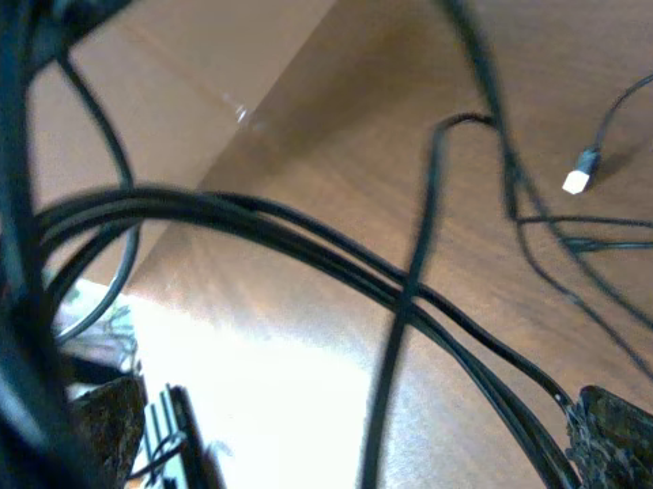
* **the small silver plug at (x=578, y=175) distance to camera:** 0.305 m
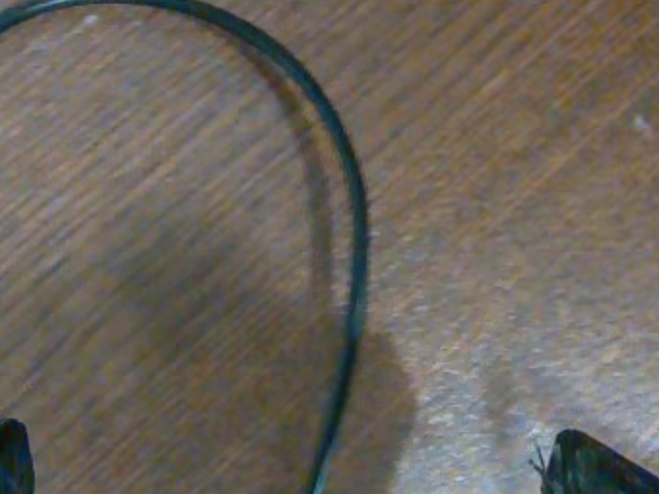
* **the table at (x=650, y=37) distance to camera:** 0.150 m
